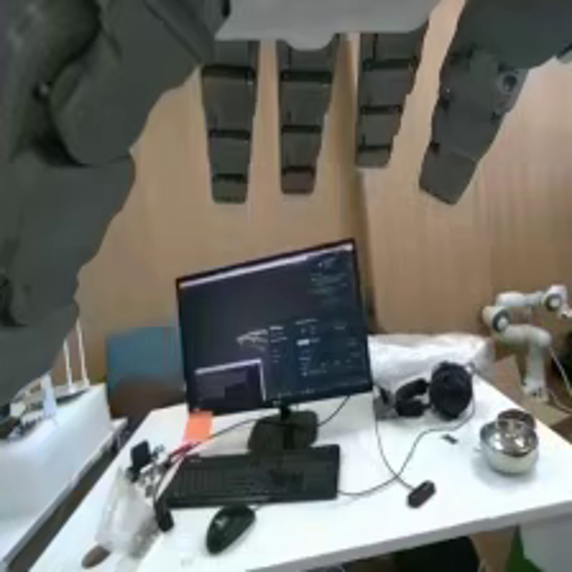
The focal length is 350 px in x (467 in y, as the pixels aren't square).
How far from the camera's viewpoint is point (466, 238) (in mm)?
2374

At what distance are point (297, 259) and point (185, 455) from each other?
556 millimetres

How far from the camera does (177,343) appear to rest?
97.29 inches

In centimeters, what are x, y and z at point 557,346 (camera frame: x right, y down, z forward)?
(200.0, 34.5, 258.6)

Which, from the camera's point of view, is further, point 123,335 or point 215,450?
point 123,335

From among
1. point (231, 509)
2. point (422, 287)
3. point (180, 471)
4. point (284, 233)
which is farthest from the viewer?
point (284, 233)

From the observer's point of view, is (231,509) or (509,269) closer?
(231,509)

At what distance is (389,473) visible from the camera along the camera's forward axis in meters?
0.796

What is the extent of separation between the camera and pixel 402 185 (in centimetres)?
233.8

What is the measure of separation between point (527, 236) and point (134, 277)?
2.980 m

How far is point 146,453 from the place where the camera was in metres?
1.027

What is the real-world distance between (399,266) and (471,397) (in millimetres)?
1506

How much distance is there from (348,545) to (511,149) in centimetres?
270.0

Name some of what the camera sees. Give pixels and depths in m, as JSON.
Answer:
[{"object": "monitor", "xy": [274, 333], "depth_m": 1.007}, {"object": "side desk", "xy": [381, 511], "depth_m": 0.701}]

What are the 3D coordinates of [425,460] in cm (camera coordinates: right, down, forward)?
(31.5, 30.9, 81.0)

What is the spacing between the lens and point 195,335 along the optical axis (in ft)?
3.418

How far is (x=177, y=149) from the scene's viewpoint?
8.556ft

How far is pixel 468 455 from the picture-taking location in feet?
2.603
